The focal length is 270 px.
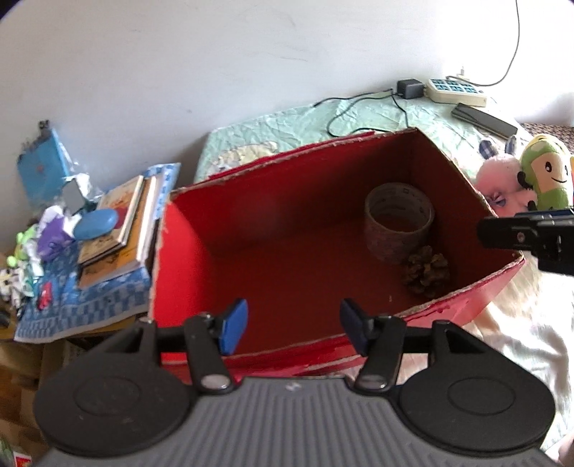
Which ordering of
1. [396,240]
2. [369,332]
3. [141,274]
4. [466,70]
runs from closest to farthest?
[369,332]
[396,240]
[141,274]
[466,70]

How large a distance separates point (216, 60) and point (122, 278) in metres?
0.504

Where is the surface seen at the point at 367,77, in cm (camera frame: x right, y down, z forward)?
(17.9, -40.7, 56.9)

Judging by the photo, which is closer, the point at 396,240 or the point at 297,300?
the point at 396,240

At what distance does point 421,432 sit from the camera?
41mm

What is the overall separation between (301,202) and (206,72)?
45.0 centimetres

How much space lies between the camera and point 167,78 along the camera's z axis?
50.0 cm

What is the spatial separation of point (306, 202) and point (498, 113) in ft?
1.926

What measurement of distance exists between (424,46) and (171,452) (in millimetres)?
793

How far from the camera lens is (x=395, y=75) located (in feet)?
1.865

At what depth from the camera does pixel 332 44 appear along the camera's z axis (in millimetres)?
499

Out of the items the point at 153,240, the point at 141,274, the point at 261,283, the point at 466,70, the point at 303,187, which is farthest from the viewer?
the point at 466,70

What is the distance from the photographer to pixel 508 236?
0.109m

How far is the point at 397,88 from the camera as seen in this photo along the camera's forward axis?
0.562 meters

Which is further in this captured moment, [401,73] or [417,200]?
[401,73]

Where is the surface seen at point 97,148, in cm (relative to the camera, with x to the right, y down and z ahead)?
(-57.2, -26.0, 57.8)

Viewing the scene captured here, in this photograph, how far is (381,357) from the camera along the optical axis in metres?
0.072

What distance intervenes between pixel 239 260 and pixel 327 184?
158 millimetres

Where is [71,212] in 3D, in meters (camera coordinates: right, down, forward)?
(-0.592, -0.069, 0.515)

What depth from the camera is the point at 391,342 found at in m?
0.081

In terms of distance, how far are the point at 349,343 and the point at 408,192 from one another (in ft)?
0.738

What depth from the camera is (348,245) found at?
0.343 meters

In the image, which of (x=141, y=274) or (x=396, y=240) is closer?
(x=396, y=240)
